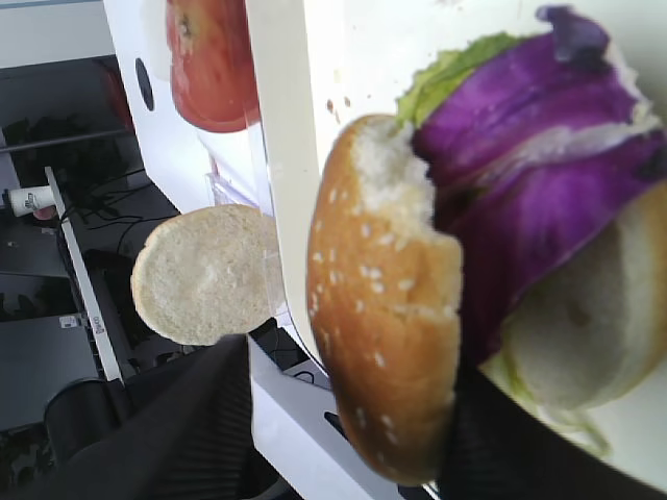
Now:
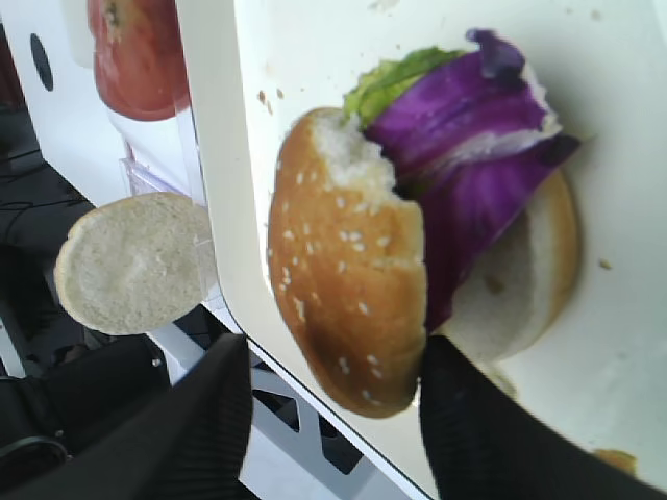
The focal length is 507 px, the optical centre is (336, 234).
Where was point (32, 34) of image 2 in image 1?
[137, 59]
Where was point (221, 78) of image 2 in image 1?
[290, 88]
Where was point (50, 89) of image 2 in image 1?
[151, 109]
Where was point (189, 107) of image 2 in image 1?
[259, 118]
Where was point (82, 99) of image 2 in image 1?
[177, 117]
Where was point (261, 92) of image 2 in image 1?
[329, 101]
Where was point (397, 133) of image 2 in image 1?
[453, 132]
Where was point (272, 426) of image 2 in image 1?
[343, 451]
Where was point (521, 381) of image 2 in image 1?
[615, 436]
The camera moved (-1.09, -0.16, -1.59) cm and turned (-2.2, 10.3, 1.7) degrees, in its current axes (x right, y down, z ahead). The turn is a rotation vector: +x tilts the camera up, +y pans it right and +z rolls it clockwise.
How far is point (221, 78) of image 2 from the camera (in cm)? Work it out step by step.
In image 1: (290, 88)
Lens distortion: small
With the camera's turn undone = (290, 88) rotated by (2.2, -10.3, -1.7) degrees = (189, 64)
Parallax in x = 189 - 221 = -32 px
Pixels from centre = 189 - 336 = -147 px
Depth = (focal length × move right - pixels from centre × move ahead) / parallax = (507 × (-1.09) - (-147) × (-1.59)) / (-32) = (-552.63 - 233.73) / (-32) = -786.36 / (-32) = 24.6 cm
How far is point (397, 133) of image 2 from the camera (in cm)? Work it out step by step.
In image 1: (453, 132)
Lens distortion: small
With the camera's turn undone = (453, 132) rotated by (2.2, -10.3, -1.7) degrees = (357, 112)
Parallax in x = 357 - 397 = -40 px
Pixels from centre = 357 - 336 = 21 px
Depth = (focal length × move right - pixels from centre × move ahead) / parallax = (507 × (-1.09) - 21 × (-1.59)) / (-40) = (-552.63 - (-33.39)) / (-40) = -519.24 / (-40) = 13.0 cm
